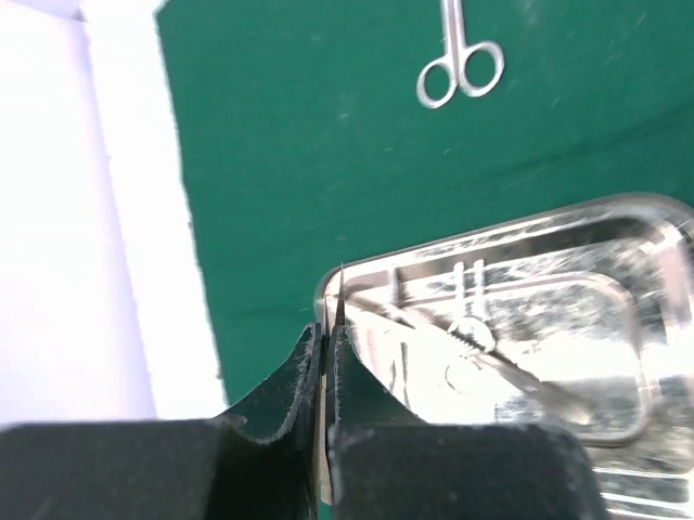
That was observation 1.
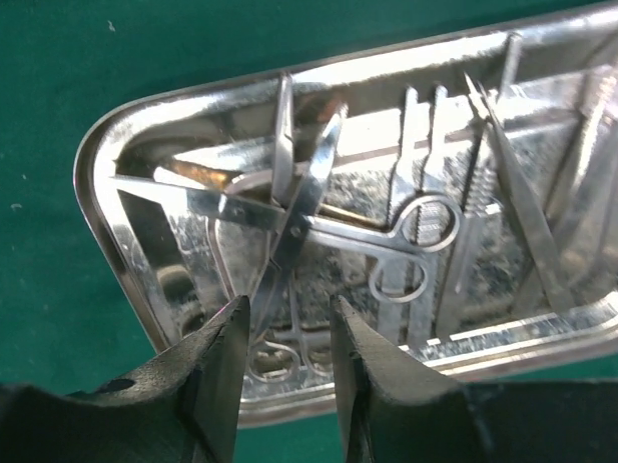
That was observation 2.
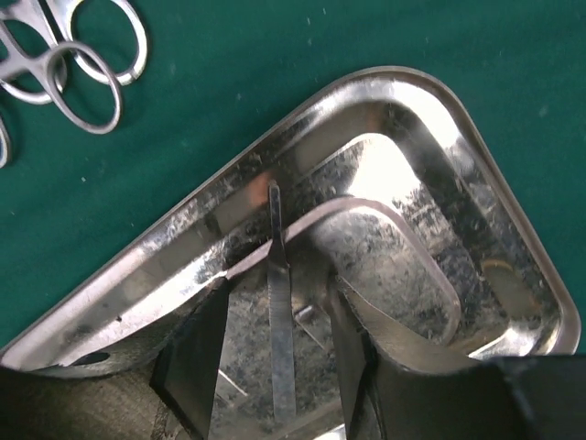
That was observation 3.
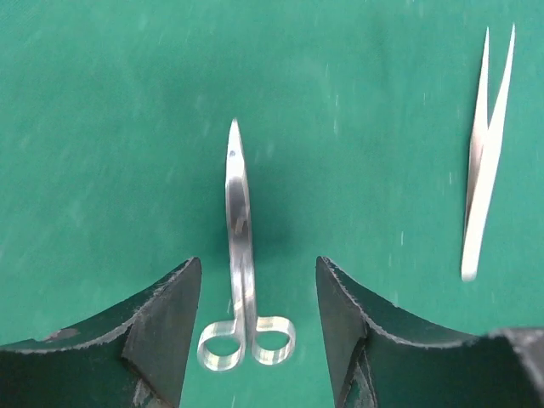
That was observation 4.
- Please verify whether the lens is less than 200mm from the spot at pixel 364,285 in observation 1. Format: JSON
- {"answer": false}
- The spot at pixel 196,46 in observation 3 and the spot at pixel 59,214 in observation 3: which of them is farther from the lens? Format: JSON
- {"answer": "spot at pixel 59,214 in observation 3"}
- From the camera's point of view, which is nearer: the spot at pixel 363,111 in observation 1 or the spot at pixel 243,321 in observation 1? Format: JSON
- {"answer": "spot at pixel 363,111 in observation 1"}
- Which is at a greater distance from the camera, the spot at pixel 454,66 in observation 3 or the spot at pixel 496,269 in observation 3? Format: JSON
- {"answer": "spot at pixel 496,269 in observation 3"}
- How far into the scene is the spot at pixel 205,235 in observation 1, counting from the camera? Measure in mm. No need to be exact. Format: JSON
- {"answer_mm": 457}
